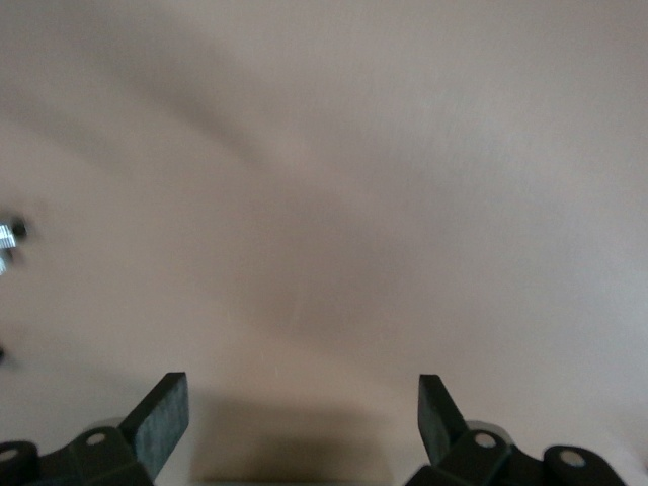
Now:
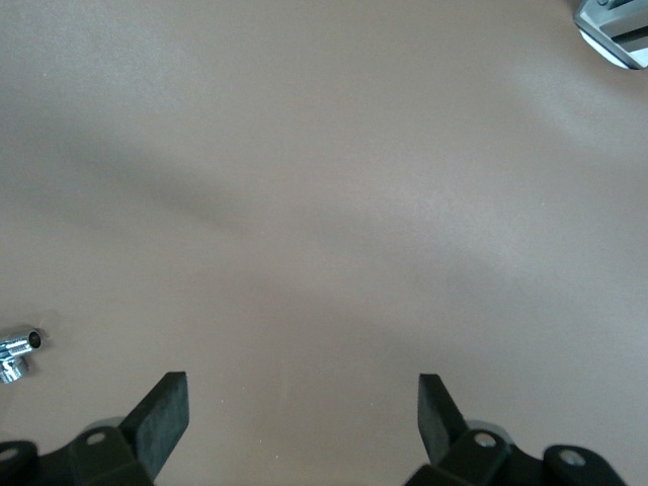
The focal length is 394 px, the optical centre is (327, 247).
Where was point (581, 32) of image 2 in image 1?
out of view
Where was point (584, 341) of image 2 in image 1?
[605, 311]
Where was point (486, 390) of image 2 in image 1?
[494, 341]
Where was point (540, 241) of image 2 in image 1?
[606, 206]
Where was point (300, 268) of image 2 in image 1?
[338, 195]
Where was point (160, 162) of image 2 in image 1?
[185, 31]
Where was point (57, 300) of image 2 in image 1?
[45, 188]
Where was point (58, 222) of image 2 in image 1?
[44, 90]
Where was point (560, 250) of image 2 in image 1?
[623, 219]
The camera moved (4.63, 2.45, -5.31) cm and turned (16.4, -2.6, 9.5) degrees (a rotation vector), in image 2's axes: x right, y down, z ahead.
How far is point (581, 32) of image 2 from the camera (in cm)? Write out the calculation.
In image 1: out of view, so can't triangulate
Estimated depth ≈ 32.8 cm
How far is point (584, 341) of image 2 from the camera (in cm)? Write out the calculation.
In image 1: (605, 311)
Lens distortion: small
With the camera's turn undone = (605, 311) rotated by (-16.4, 2.6, -9.5) degrees = (673, 384)
Disparity in x = 673 − 584 = 89 px
Pixels from centre = 673 − 327 = 346 px
Depth = (focal length × move right − pixels from centre × move ahead) / disparity = (394 × 4.63 − 346 × (-5.31)) / 89 = (1824.22 − (-1837.26)) / 89 = 3661.48 / 89 = 41.1 cm
